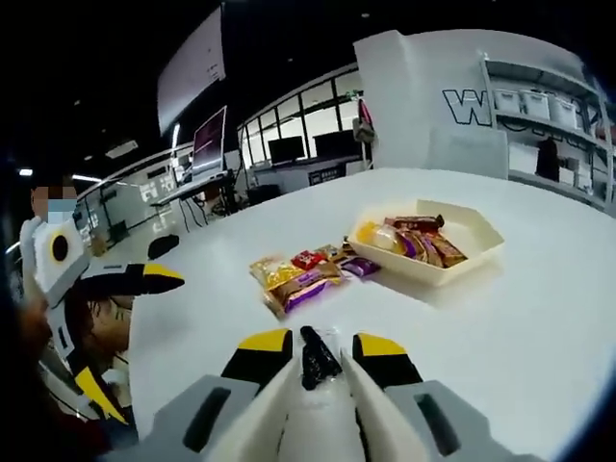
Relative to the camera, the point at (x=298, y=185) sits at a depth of 2.3 m.
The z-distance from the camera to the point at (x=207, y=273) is 0.3 m.
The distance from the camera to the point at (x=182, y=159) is 4.5 m.
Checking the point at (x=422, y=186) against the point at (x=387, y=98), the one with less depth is the point at (x=422, y=186).
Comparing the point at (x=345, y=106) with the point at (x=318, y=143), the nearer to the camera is the point at (x=345, y=106).
